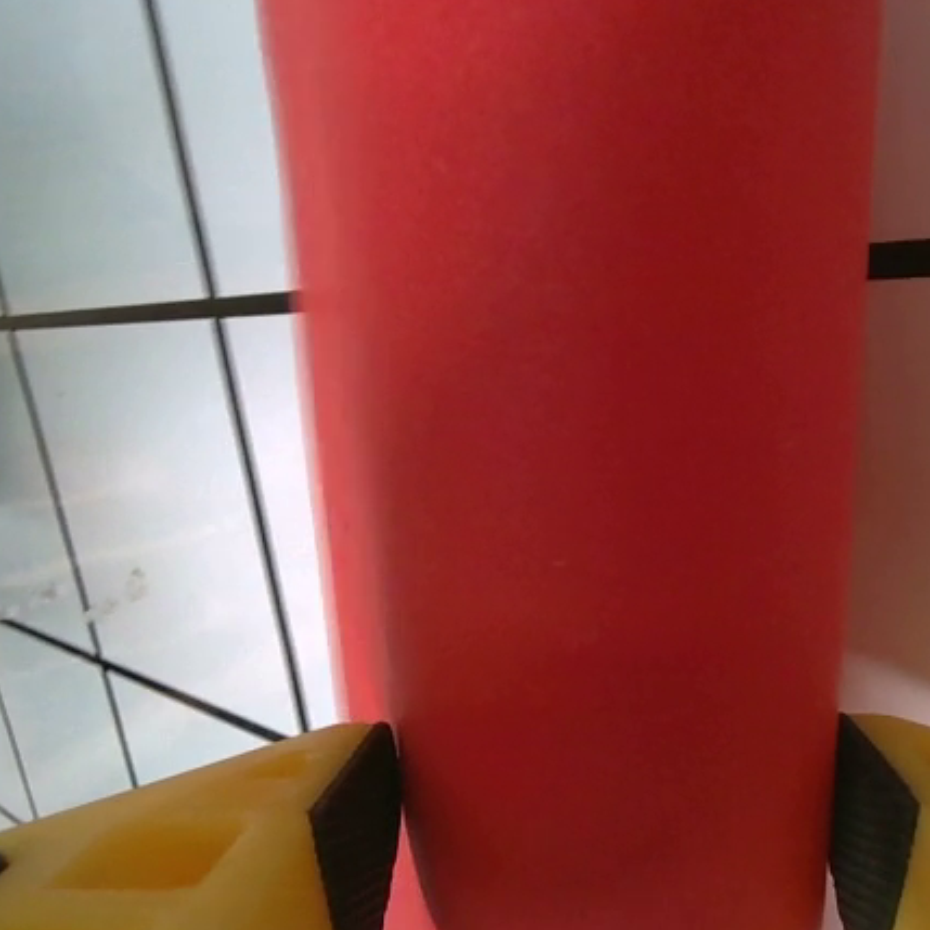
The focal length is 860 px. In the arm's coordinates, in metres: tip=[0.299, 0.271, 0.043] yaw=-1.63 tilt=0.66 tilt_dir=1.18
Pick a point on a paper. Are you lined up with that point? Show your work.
Paper: pixel (571, 417)
Where the gripper would land if lowered vertically: (610, 763)
Error right in the picture ≈ 0.005 m (as if seen from straight overhead; perspective puts the point's pixel left of the landing spot)
Error up in the picture ≈ 0.041 m
Picture right, in the arm's axes = (cos(yaw), sin(yaw)) = (cos(-1.63), sin(-1.63)) = (-0.059, -0.998)
Picture up, in the arm's axes = (-sin(yaw), cos(yaw)) = (0.998, -0.059)
Move = error right × picture right + error up × picture up = 0.005 × (-0.059, -0.998) + 0.041 × (0.998, -0.059) = (0.041, -0.007) m
Target = tip + move = (0.299, 0.271) + (0.041, -0.007) = (0.340, 0.264) m
Length of the move = √(0.041² + (-0.007)²) = 0.042 m
Lined up (within 0.02 m)? 0.042 ≥ 0.02, so no
